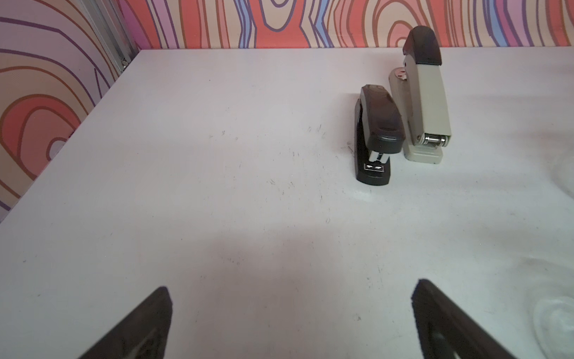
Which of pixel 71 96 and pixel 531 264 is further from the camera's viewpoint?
pixel 71 96

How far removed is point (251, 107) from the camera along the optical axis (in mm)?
281

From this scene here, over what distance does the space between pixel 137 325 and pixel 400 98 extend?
0.30 metres

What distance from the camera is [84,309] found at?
0.16 meters

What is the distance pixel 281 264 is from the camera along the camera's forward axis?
0.17 metres

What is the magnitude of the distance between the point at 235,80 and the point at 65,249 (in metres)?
0.24

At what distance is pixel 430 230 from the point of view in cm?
18.9

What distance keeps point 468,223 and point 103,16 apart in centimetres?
51.4

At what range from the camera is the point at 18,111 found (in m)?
0.25

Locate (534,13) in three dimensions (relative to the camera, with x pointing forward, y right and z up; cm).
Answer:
(36.2, 38.7, 24.4)

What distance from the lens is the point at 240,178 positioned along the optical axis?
22.0cm

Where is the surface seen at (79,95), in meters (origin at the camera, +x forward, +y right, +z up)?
(0.321, -0.292, 0.111)

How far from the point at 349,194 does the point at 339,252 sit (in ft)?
0.17

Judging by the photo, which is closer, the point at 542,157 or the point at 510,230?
the point at 510,230

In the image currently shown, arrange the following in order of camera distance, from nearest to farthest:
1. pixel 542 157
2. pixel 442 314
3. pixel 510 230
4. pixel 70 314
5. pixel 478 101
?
pixel 442 314 → pixel 70 314 → pixel 510 230 → pixel 542 157 → pixel 478 101

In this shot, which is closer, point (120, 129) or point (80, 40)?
point (120, 129)

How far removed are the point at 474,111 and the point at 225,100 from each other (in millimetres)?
295

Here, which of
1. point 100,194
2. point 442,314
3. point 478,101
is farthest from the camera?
point 478,101

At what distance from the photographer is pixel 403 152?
23.5cm

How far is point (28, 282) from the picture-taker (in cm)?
17.0

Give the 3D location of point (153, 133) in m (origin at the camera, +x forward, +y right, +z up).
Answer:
(0.257, -0.148, 0.048)

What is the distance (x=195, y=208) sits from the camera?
0.20 m

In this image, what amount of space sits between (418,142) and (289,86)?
169 mm
